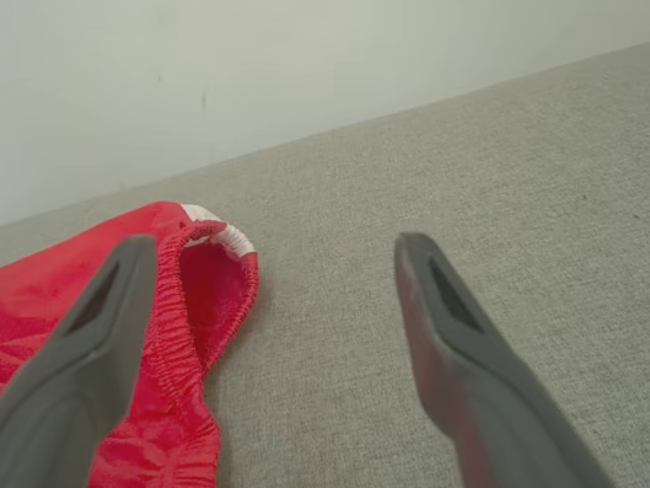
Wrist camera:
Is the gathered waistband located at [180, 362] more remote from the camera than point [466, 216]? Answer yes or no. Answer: No
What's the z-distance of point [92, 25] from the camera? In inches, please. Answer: Around 20.2 in
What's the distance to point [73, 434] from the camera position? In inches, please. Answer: Around 2.8 in
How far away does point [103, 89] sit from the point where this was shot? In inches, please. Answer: Around 21.6 in
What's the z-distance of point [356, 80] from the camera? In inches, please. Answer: Around 22.1 in
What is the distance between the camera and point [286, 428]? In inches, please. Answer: Around 8.8 in
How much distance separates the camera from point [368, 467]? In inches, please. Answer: Around 8.1 in
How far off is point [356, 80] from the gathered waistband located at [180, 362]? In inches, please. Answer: Around 15.6 in
